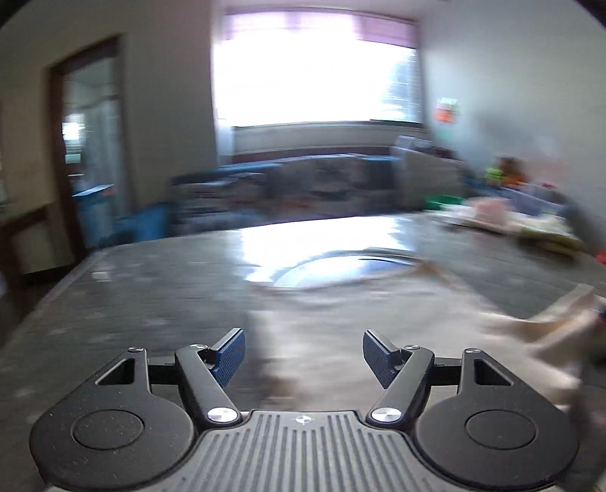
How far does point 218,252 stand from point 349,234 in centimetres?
27.7

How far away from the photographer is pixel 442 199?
1.797 meters

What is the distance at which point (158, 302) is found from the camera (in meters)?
0.386

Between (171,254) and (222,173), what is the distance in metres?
1.476

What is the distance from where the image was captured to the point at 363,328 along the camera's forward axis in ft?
1.044

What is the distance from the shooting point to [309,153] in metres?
2.242

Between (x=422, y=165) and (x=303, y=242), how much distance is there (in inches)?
70.69

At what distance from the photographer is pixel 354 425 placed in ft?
0.179

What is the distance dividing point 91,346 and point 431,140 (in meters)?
3.150

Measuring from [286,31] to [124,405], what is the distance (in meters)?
3.186

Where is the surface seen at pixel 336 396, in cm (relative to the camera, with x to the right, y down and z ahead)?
(2.8, 11.3, 22.8)

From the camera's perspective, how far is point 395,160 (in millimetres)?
1996

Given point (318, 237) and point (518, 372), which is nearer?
point (518, 372)

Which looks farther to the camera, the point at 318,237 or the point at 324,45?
the point at 324,45

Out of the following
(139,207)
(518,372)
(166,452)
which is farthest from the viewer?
(139,207)

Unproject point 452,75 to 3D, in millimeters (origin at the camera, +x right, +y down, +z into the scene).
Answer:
(1394, -1815, 1938)

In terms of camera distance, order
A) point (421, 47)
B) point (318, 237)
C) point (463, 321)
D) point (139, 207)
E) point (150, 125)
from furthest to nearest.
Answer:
point (421, 47) > point (139, 207) > point (150, 125) > point (318, 237) > point (463, 321)

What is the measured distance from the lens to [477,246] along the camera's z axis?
1.663 ft

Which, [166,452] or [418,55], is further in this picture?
[418,55]

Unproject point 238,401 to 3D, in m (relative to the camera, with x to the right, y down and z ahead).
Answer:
(-0.060, 0.121, 0.229)

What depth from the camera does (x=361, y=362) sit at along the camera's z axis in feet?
0.876

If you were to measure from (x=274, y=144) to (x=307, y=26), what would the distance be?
1405 mm

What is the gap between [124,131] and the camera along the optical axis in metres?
1.663
